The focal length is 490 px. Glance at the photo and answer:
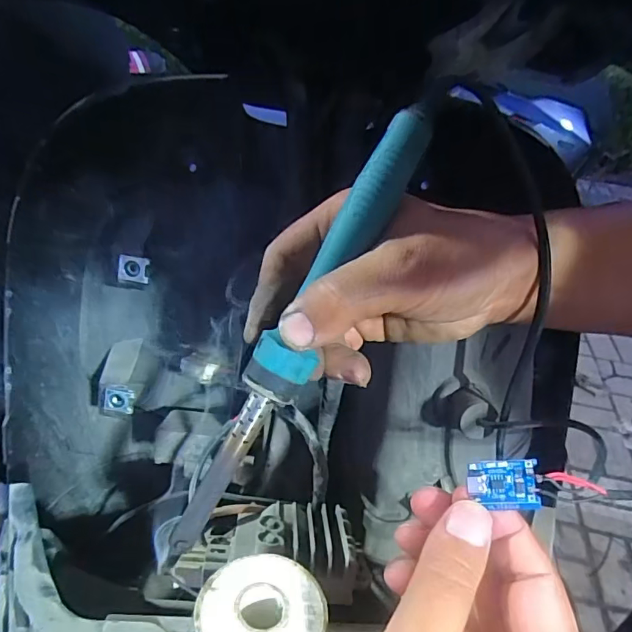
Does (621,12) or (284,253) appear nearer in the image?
(284,253)

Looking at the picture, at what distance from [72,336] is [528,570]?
314 mm

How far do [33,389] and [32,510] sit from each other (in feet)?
0.31

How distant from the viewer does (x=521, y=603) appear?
17.6cm

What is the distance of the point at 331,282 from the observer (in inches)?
7.60

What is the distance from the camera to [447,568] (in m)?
0.18

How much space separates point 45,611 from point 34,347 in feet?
0.57

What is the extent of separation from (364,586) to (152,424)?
0.698ft

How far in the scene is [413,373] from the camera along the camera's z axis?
28.8 centimetres

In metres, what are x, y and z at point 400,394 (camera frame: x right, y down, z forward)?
(0.051, 0.049, 0.292)

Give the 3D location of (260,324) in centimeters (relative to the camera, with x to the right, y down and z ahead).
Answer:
(-2.5, 0.5, 22.0)

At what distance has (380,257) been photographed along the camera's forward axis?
0.655 ft

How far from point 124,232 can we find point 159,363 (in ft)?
0.33

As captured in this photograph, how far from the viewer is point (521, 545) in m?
0.19

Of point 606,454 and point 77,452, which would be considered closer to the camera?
point 77,452

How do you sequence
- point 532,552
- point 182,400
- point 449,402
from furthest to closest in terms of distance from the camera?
1. point 182,400
2. point 449,402
3. point 532,552

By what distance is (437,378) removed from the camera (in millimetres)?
283

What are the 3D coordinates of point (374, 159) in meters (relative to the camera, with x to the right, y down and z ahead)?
(0.023, -0.061, 0.207)

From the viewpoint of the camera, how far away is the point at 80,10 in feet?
0.99

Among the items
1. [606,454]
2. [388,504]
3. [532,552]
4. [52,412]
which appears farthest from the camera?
[606,454]

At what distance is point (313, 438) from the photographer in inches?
11.39

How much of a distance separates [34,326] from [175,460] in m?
0.13
